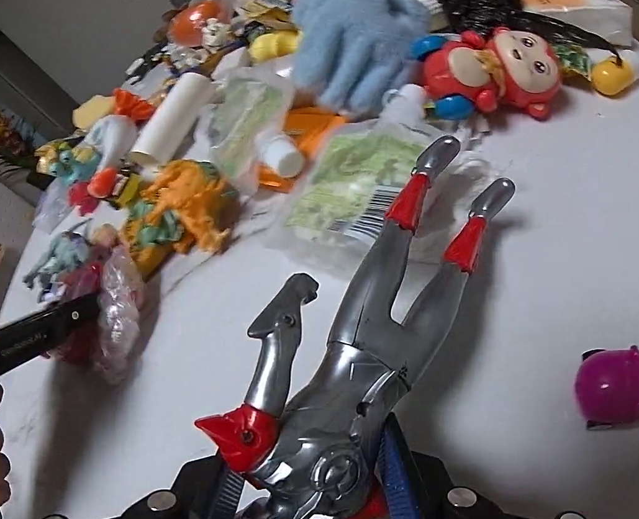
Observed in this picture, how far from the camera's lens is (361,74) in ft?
0.706

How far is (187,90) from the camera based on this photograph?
336mm

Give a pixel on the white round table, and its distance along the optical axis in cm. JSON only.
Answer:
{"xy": [621, 252], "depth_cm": 13.4}

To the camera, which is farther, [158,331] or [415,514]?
[158,331]

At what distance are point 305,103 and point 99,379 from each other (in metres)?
0.237

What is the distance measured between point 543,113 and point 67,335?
1.026ft

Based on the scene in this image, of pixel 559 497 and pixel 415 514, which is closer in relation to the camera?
pixel 415 514

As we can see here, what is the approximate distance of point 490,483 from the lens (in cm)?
11.0

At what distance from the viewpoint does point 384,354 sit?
0.108 m

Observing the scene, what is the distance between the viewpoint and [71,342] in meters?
0.217

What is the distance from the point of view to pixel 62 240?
0.943ft

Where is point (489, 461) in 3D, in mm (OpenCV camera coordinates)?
(63, 70, 114)

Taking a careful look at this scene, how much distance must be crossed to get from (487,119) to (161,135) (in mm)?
270

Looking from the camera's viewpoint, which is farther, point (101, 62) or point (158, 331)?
point (101, 62)

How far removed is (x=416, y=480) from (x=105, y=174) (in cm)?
35.8

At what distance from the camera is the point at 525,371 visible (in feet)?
0.418

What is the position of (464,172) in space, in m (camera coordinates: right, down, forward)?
(0.072, -0.046, 0.180)

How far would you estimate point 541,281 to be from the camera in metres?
0.144
